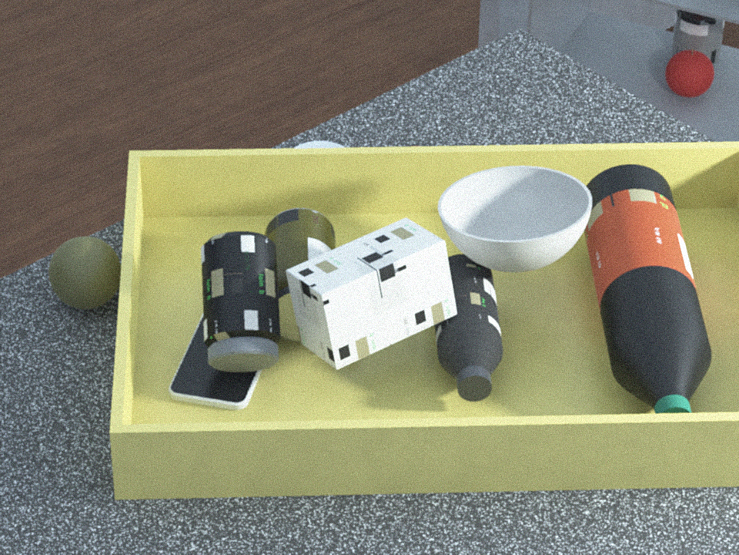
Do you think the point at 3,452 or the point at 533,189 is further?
the point at 533,189

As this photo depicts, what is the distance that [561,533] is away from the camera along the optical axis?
1865mm

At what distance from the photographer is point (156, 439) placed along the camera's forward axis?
6.071 feet

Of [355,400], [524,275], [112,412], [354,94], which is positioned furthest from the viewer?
[354,94]

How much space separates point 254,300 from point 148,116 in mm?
1978

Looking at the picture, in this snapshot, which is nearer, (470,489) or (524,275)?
(470,489)

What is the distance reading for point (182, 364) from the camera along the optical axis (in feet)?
6.594

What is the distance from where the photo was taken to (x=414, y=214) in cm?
220.4

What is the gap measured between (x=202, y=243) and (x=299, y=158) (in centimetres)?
12.3

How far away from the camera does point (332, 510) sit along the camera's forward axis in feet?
6.177

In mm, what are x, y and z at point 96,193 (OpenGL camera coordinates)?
(-448, 137, -3712)

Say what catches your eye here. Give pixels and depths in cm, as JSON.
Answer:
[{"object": "jar", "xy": [240, 301], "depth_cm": 195.4}]

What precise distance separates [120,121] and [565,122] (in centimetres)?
166.8

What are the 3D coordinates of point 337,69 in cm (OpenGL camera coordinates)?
(-5.7, 36.8, -401.4)

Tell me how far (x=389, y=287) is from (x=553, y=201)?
0.224 meters

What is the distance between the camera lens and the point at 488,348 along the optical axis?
1.975 m

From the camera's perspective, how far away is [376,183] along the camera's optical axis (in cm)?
218.1

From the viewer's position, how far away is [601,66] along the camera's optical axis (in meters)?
3.613
